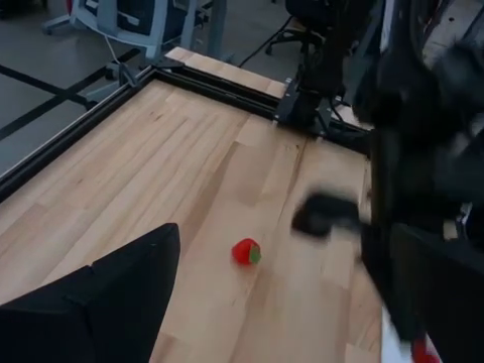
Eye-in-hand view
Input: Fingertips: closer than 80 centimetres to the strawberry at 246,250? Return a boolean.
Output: true
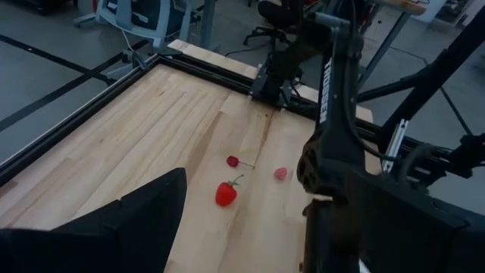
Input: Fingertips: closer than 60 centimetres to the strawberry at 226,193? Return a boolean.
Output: true
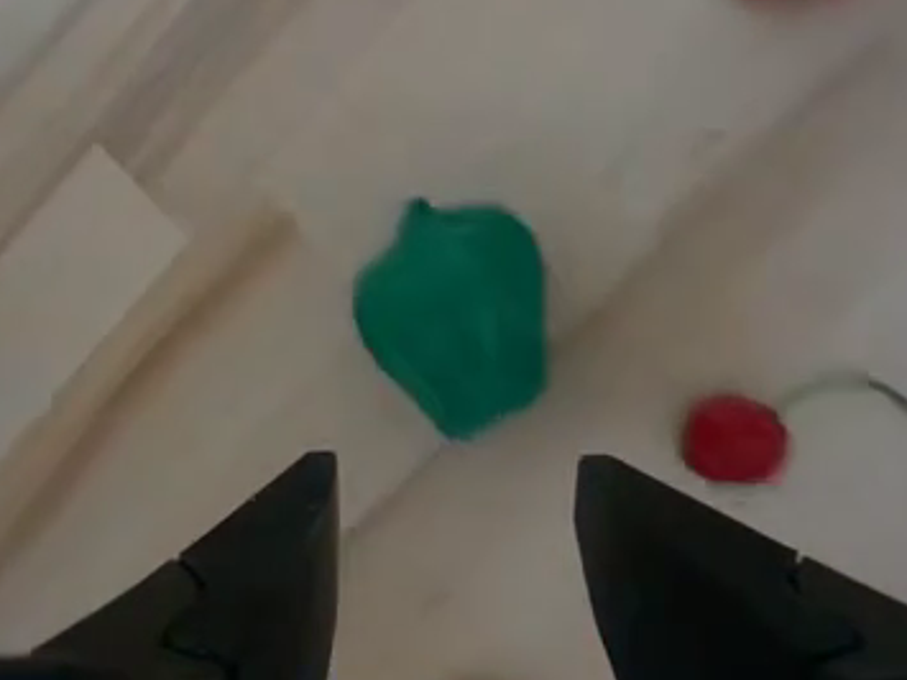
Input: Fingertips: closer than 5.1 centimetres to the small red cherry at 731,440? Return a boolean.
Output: false
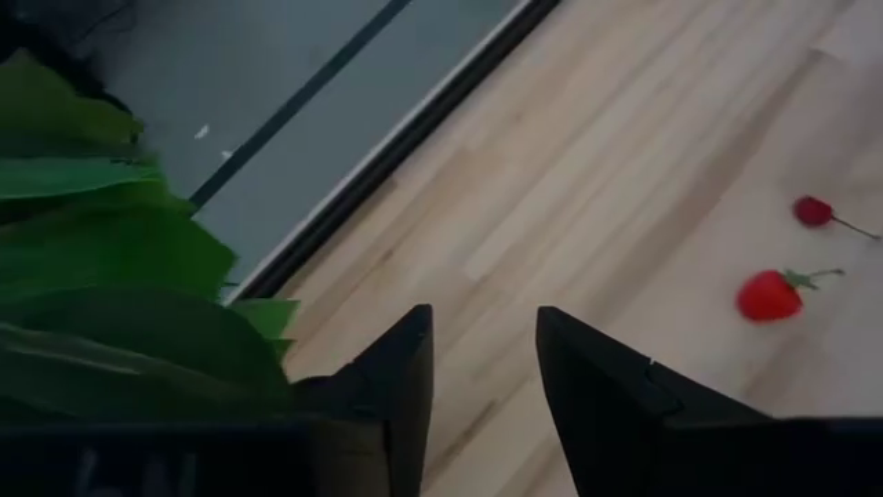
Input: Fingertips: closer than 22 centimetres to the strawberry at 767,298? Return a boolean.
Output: false
